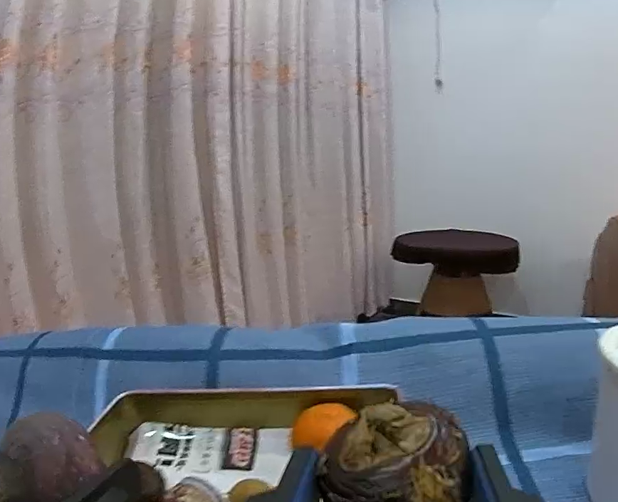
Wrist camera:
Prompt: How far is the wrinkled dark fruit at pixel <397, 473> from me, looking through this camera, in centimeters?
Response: 9 centimetres

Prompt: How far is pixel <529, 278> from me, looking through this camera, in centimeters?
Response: 225 centimetres

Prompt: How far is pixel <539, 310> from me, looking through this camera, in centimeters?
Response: 224 centimetres

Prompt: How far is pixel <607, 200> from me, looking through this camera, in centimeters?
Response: 192 centimetres

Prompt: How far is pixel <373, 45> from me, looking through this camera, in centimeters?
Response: 225 centimetres

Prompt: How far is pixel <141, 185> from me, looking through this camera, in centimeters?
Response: 128 centimetres

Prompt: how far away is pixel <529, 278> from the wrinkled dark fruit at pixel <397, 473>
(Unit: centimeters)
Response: 248 centimetres

